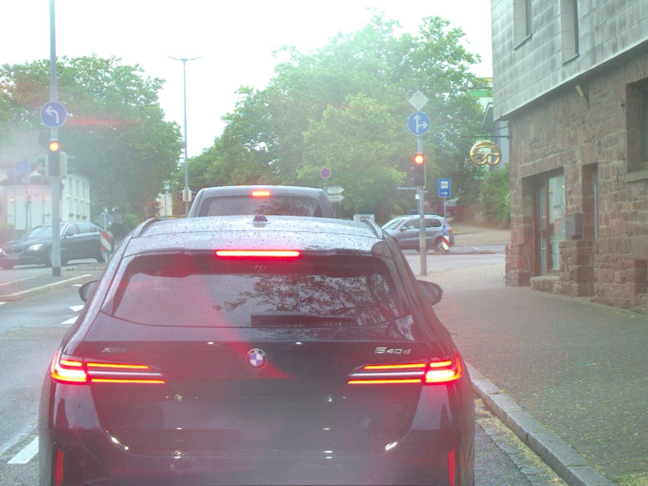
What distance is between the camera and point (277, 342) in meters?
5.31

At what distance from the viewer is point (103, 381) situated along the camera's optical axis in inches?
209

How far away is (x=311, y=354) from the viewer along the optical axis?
17.4ft

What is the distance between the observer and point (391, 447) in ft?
17.7

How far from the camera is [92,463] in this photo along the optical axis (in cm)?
529

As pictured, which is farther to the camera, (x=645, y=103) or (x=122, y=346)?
(x=645, y=103)

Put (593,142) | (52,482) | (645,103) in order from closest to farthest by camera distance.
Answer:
(52,482) → (645,103) → (593,142)

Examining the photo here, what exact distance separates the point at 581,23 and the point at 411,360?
16932mm

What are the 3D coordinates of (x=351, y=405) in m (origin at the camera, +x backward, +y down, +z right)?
(-5.30, 0.62, 0.10)

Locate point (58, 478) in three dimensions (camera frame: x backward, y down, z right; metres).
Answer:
(-5.23, 0.88, -1.00)

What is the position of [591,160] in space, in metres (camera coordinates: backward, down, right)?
(-21.74, -1.28, 4.18)

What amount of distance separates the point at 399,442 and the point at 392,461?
0.34 feet

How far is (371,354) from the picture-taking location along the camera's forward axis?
5.34m

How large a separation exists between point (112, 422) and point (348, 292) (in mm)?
1027

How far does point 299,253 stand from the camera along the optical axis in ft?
17.4

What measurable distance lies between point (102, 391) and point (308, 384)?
2.61 feet

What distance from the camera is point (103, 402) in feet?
17.5

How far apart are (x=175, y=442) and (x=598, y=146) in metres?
16.7

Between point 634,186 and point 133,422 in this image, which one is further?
point 634,186

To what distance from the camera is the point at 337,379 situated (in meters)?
5.32

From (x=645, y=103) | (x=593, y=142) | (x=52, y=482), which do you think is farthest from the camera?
(x=593, y=142)

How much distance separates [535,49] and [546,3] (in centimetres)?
124

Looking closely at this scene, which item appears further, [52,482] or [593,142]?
[593,142]
